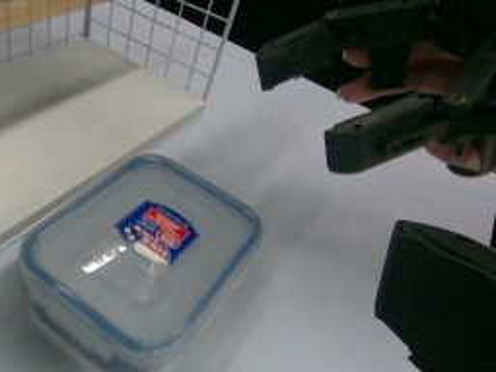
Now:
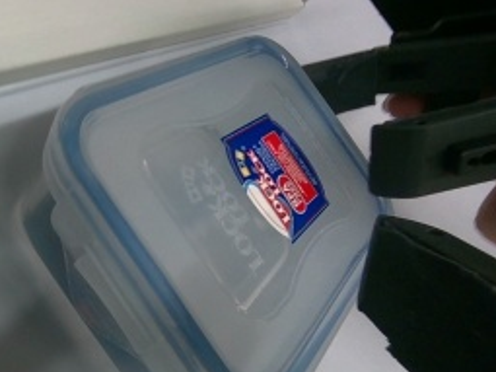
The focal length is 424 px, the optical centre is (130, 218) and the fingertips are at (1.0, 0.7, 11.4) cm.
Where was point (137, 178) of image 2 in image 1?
[66, 263]
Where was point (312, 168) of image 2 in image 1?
[184, 218]
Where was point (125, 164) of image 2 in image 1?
[59, 259]
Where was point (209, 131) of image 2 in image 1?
[106, 224]
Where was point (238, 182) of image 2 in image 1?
[127, 245]
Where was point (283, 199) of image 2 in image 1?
[161, 244]
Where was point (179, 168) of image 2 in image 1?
[90, 250]
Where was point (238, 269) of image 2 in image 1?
[134, 290]
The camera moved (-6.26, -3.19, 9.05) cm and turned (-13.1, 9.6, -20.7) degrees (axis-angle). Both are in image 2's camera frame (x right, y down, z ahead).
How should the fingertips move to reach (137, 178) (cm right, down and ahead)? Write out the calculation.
Match in image 1: (66, 263)
Lens distortion: small
With the camera's turn undone = (66, 263) rotated by (13.1, -9.6, 20.7) degrees = (-4, 127)
Parallax in x = -4 - 137 = -141 px
Pixels from centre = -4 - 130 = -134 px
Depth = (focal length · move right - pixels from centre · move ahead) / parallax = (424 · (-6.26) - (-134) · 9.05) / (-141) = (-2654.24 - (-1212.7)) / (-141) = -1441.54 / (-141) = 10.2 cm
Right of the camera = (x - centre x) · depth / focal length = (137 - 130) · 10.2 / 424 = 0.2 cm
Down from the camera = (y - centre y) · depth / focal length = (178 - 218) · 10.2 / 424 = -1.0 cm
From the fingertips = (right, down, depth) - fingertips = (0.2, -1.0, 10.2) - (1.0, 0.7, 11.4) = (-0.8, -1.7, -1.2) cm
Is that point where the fingertips would close? no
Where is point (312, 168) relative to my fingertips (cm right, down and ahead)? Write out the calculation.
Match in image 1: (184, 218)
Lens distortion: small
With the camera's turn undone = (184, 218) rotated by (13.1, -9.6, 20.7) degrees = (128, 128)
Parallax in x = 128 - 312 = -184 px
Pixels from centre = 128 - 130 = -2 px
Depth = (focal length · move right - pixels from centre · move ahead) / parallax = (424 · (-6.26) - (-2) · 9.05) / (-184) = (-2654.24 - (-18.1)) / (-184) = -2636.14 / (-184) = 14.3 cm
Right of the camera = (x - centre x) · depth / focal length = (312 - 130) · 14.3 / 424 = 6.1 cm
Down from the camera = (y - centre y) · depth / focal length = (168 - 218) · 14.3 / 424 = -1.7 cm
From the fingertips = (right, down, depth) - fingertips = (6.1, -1.7, 14.3) - (1.0, 0.7, 11.4) = (5.1, -2.4, 2.9) cm
Is that point where the fingertips would close? no
